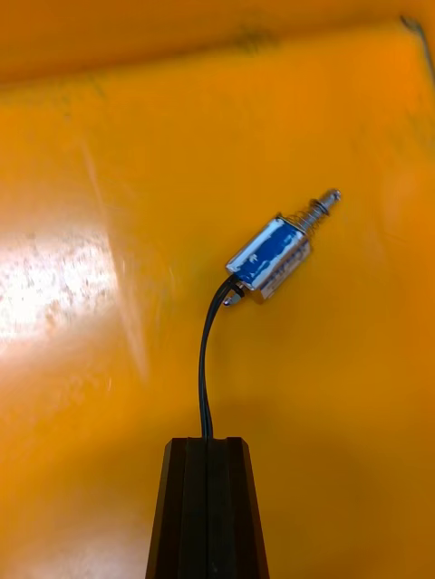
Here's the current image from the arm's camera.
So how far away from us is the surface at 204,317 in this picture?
Its depth is about 13.8 cm.

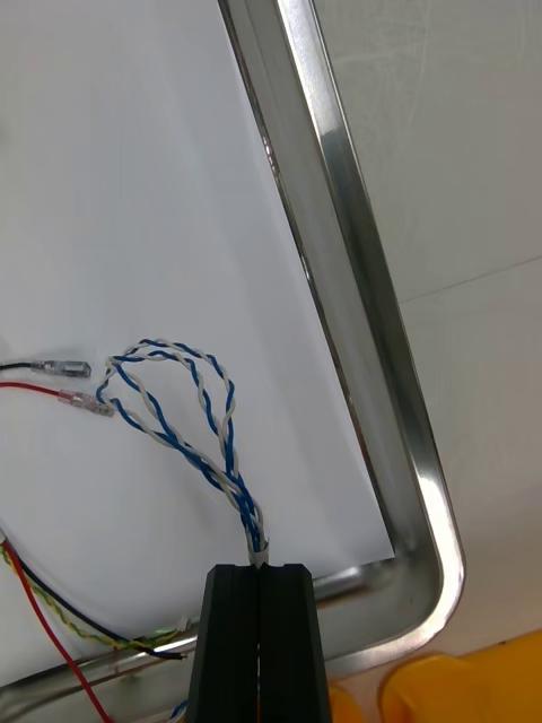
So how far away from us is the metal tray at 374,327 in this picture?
Its depth is about 15.6 cm.

